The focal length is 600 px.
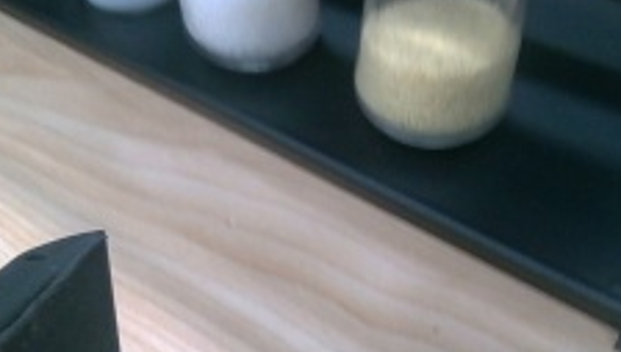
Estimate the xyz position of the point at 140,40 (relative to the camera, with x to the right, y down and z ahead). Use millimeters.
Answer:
(-85, -67, 308)

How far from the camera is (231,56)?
275 millimetres

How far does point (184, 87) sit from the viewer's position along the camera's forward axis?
0.277m

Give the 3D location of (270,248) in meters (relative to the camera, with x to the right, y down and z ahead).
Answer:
(-0.015, 0.028, 0.233)

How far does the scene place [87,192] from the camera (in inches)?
10.02

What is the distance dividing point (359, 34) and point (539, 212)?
0.432 ft

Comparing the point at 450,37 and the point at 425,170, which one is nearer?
the point at 450,37

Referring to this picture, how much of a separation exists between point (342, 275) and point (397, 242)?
0.027m

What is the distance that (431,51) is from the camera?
21.7cm

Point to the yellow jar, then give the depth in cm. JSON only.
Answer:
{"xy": [439, 56], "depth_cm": 21.7}

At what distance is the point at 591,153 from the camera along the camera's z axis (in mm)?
250

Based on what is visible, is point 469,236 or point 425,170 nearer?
point 469,236

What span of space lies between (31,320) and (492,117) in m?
0.207

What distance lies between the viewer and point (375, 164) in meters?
0.250

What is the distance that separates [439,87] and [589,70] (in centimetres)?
10.6

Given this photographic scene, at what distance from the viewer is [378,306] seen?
215 mm

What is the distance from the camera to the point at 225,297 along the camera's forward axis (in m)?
0.218

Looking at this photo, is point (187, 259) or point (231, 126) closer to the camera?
point (187, 259)
